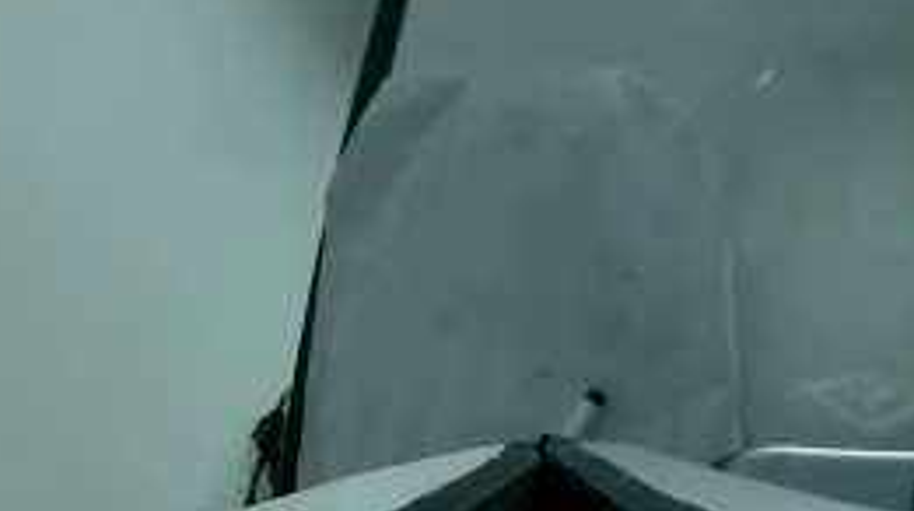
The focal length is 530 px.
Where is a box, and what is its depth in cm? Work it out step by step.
Position in the image: (541, 246)
Edges: (319, 283), (731, 258)
Apparent size = sqrt((731 - 319)**2 + (283 - 258)**2) = 413 px
True size ~ 21.2 cm
Depth = focal length * true size / apparent size = 530 * 21.2 / 413 = 27.2 cm
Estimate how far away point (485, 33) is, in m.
0.326
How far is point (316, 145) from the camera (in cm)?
249.7
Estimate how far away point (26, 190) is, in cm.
101.0
